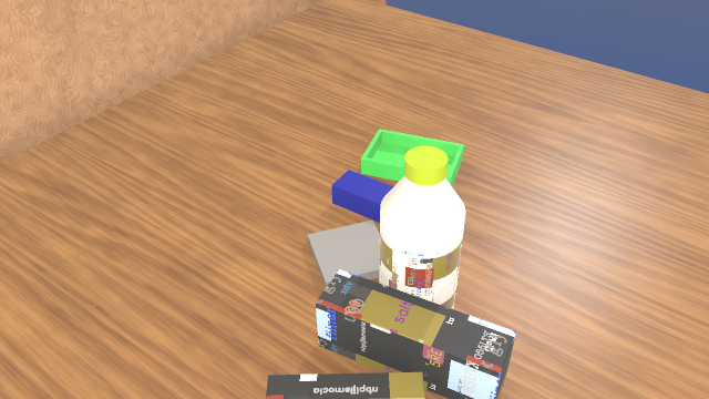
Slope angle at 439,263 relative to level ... 90°
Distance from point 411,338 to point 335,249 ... 6.0 inches
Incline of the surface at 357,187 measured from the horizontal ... 1°
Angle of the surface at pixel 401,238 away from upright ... 1°
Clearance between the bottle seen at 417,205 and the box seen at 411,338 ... 0.2 inches
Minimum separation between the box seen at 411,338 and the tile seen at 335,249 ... 1.1 inches
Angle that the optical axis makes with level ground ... 39°
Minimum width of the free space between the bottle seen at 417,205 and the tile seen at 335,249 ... 0.3 inches
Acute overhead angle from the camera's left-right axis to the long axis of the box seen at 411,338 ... 27°
